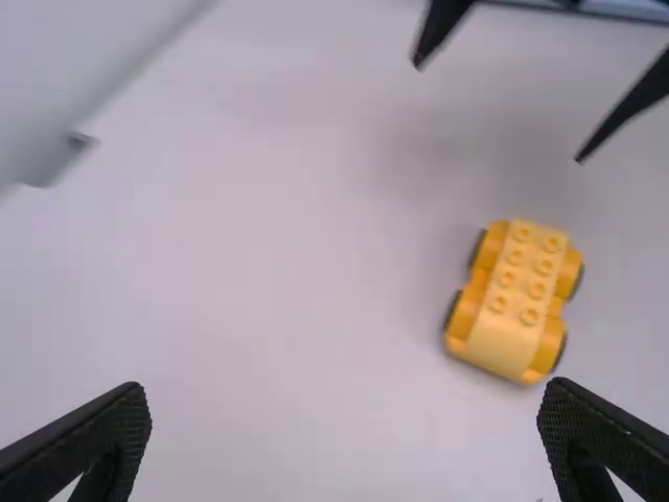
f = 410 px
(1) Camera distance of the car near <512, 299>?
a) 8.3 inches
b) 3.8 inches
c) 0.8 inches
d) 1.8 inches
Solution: a
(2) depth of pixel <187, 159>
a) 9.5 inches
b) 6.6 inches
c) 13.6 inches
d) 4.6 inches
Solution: c
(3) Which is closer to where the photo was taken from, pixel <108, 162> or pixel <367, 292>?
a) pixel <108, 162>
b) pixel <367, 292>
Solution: b
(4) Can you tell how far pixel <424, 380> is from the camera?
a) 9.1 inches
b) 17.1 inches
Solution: a
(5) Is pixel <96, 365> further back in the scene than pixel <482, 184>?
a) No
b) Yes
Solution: a
